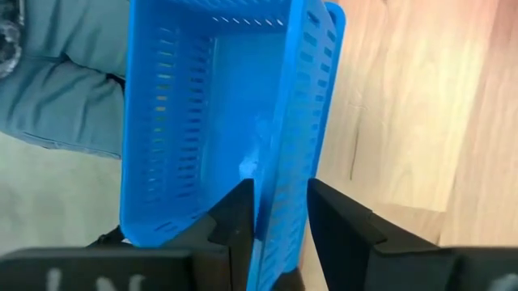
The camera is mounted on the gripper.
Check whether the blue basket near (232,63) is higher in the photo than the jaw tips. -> Yes
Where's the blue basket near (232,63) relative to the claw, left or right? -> Left
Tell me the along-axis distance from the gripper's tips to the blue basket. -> 11.5 centimetres
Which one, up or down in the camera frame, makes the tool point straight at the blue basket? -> Up
